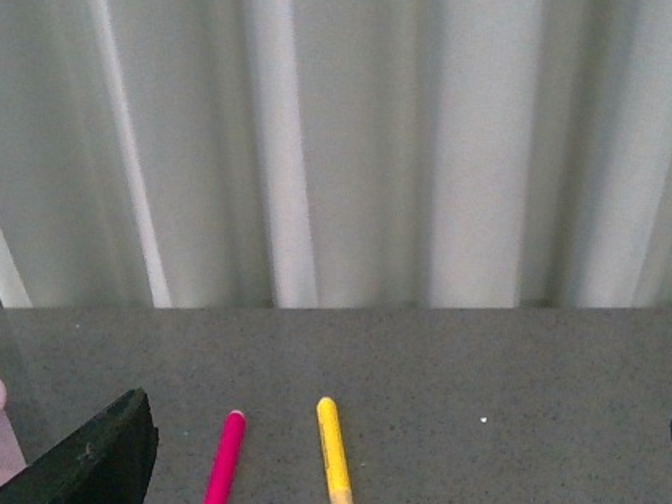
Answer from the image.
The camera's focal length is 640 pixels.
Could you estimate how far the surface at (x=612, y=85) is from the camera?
approximately 566 mm
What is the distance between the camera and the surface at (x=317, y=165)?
approximately 581 mm
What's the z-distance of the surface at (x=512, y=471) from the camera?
approximately 455 mm
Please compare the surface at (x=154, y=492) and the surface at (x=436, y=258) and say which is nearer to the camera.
the surface at (x=154, y=492)
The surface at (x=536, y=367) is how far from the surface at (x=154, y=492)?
approximately 333 mm
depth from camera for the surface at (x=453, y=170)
approximately 594 mm
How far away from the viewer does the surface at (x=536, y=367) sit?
approximately 558 mm
